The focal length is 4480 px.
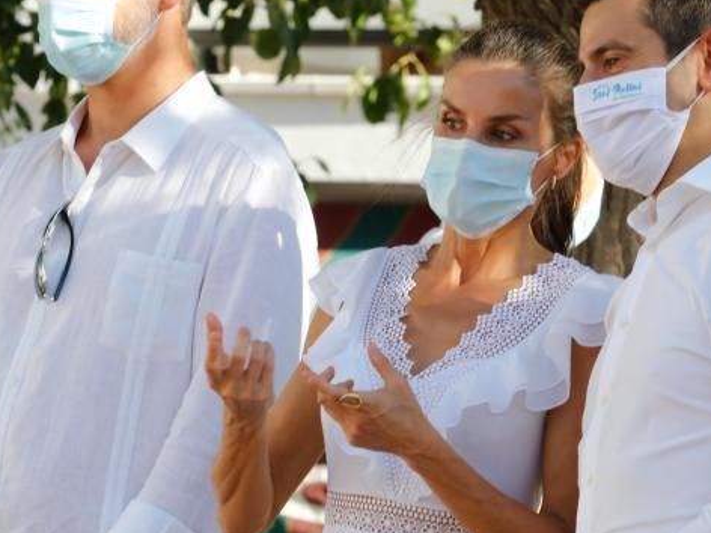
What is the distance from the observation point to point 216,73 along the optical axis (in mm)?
23853

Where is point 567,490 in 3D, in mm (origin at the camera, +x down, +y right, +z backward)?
(382, 362, -7672)

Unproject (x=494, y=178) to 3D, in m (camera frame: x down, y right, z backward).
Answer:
(-0.16, 0.25, -7.91)

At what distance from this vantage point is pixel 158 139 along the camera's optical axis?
27.3 ft

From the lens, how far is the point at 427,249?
8394 millimetres

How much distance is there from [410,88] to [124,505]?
1485 cm

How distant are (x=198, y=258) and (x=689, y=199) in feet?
4.25

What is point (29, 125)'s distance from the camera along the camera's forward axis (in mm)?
17796

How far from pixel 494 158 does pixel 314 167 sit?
1623 centimetres

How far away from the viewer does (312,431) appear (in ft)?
26.4

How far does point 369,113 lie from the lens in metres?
17.0

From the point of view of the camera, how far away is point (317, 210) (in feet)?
78.6

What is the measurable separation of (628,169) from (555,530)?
0.69 metres

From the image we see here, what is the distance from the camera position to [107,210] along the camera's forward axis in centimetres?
823

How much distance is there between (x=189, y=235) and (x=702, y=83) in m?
1.32

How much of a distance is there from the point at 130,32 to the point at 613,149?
151 cm

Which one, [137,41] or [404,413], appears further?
[137,41]

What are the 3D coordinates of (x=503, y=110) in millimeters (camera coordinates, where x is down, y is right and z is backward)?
(-278, 265, -8015)

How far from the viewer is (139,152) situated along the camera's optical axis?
27.1ft
